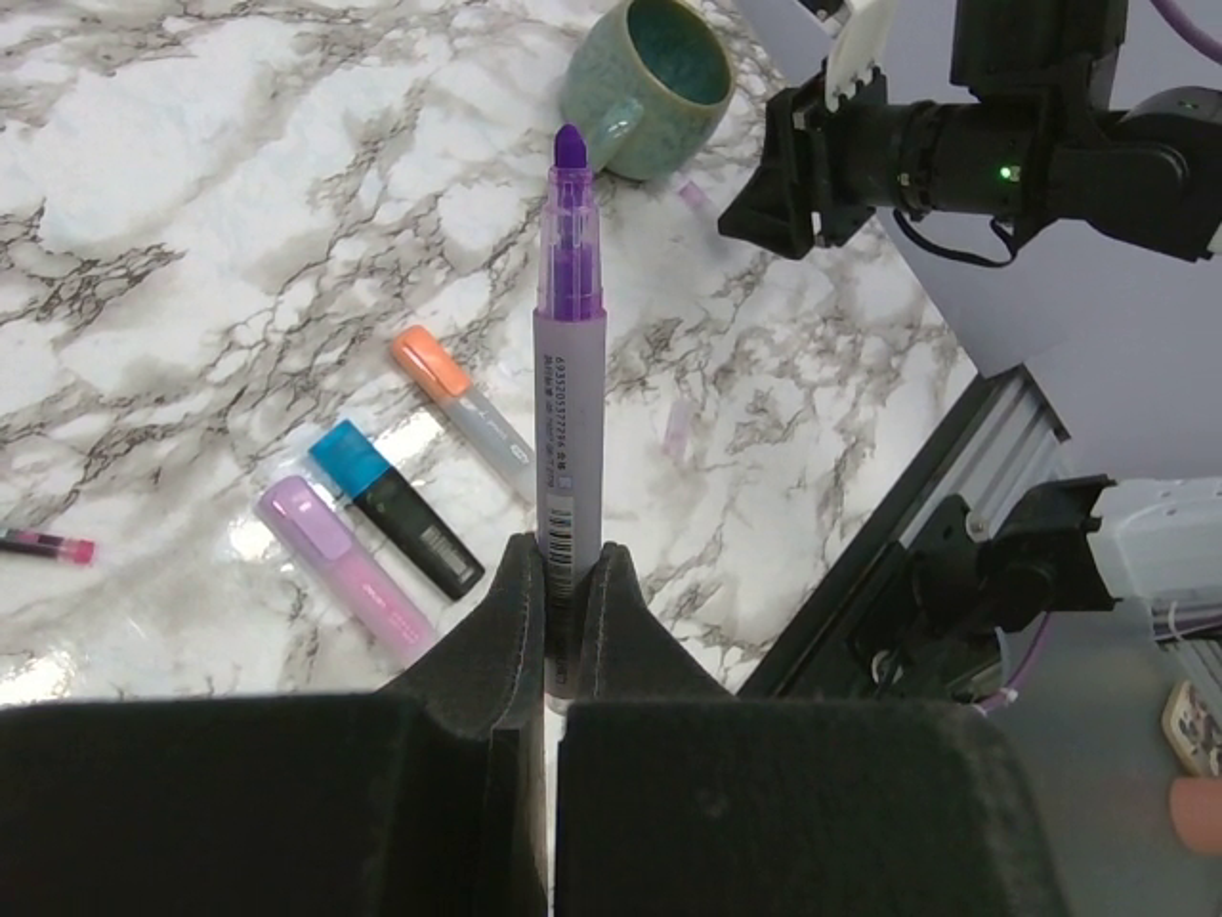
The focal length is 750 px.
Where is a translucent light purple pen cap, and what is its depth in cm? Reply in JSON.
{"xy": [294, 514], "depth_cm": 34.2}
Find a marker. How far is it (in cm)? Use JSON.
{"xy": [569, 319], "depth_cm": 10.8}
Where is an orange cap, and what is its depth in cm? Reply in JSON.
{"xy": [417, 352], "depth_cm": 39.7}
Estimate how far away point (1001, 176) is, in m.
0.375
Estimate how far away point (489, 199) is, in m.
0.471
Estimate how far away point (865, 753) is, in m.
0.033
